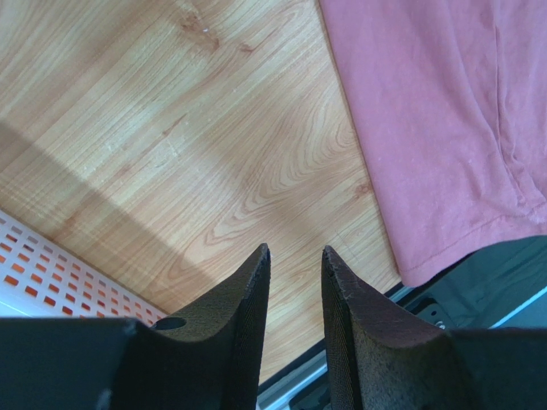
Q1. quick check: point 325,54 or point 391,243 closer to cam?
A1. point 325,54

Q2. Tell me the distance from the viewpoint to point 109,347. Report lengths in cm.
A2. 3.2

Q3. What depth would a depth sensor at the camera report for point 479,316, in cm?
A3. 40.1

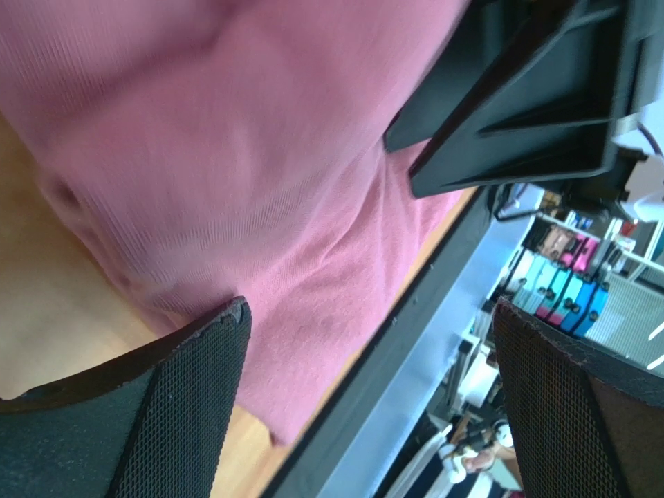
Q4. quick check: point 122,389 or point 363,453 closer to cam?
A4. point 122,389

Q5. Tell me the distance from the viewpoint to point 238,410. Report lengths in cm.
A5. 24.6

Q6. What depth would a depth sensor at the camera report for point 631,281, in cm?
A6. 406.5

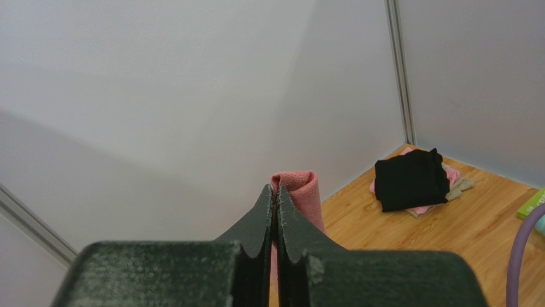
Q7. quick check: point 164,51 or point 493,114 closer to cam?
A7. point 164,51

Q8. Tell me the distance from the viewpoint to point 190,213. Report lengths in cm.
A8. 83.3

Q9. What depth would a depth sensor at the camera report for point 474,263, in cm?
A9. 68.7

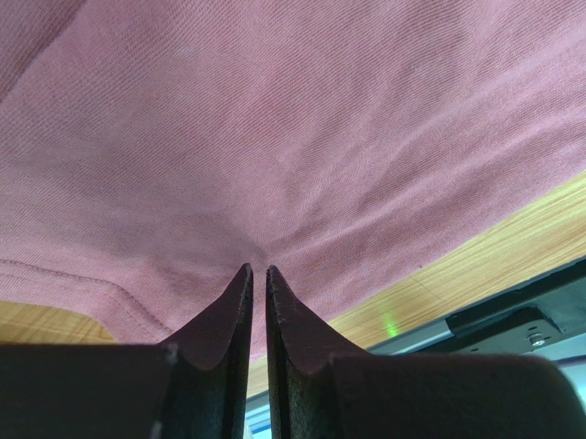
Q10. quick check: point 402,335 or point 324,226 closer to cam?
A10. point 324,226

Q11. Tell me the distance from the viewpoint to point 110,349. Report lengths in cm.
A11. 3.2

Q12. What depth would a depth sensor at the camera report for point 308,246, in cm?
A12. 14.9

